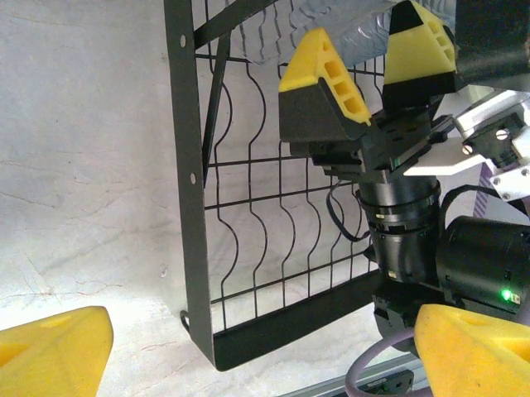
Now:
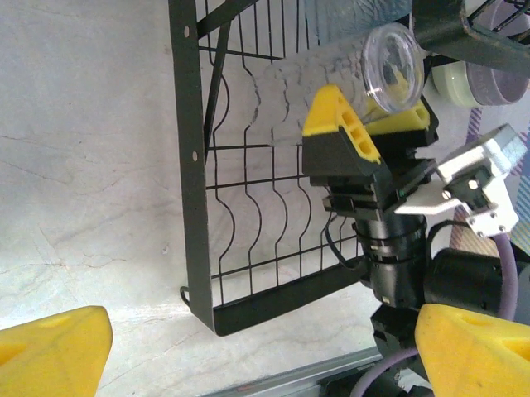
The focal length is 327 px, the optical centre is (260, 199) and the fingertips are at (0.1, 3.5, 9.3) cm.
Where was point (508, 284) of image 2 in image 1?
out of view
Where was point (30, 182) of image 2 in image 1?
[14, 207]
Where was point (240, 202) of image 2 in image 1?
[244, 220]
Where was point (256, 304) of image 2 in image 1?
[261, 329]
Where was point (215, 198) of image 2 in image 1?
[217, 217]
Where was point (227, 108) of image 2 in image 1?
[230, 120]
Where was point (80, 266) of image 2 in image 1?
[72, 294]
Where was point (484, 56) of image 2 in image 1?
out of view
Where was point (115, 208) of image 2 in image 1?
[109, 230]
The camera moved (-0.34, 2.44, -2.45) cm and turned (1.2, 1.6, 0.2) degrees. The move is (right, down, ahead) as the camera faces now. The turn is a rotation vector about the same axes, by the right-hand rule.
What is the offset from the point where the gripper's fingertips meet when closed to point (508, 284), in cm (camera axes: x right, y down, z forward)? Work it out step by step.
Same point in image 1: out of view, so can't triangulate
Depth by eye ≈ 21.0 cm
Right of the camera ≈ 16.2 cm
Down from the camera ≈ 5.5 cm
Offset = (right, down, depth) - fingertips = (16.2, 5.5, 21.0) - (0.1, 3.5, 9.3) = (16.1, 2.0, 11.7) cm
Between the fingers? no
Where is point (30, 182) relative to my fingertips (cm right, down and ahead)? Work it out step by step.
Same point in image 1: (14, 207)
Lens distortion: small
With the camera's turn undone = (14, 207) rotated by (-1.2, -1.6, -0.2) degrees = (-1, 215)
Shift in y = 215 - 182 = 33 px
Pixels from centre = 215 - 199 = 16 px
Depth = (focal length * move down - pixels from centre * move ahead) / shift = (327 * 2.44 - 16 * (-2.45)) / 33 = (797.88 - (-39.2)) / 33 = 837.08 / 33 = 25.4 cm
Right of the camera ≈ -18.2 cm
Down from the camera ≈ -1.4 cm
Offset = (right, down, depth) - fingertips = (-18.2, -1.4, 25.4) - (0.1, 3.5, 9.3) = (-18.3, -4.9, 16.1) cm
Between the fingers? no
